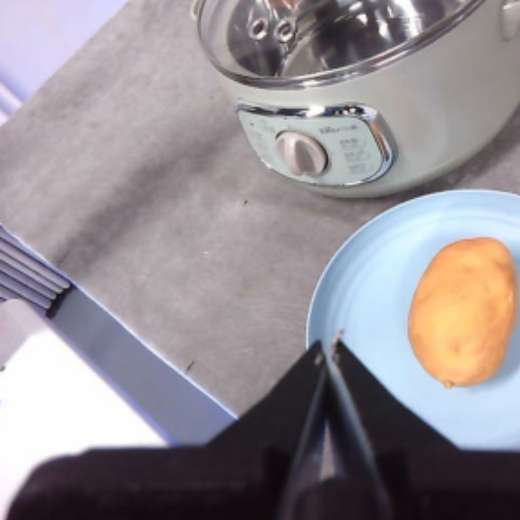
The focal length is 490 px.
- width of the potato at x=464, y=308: 6.2 cm
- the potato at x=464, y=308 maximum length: 9.0 cm
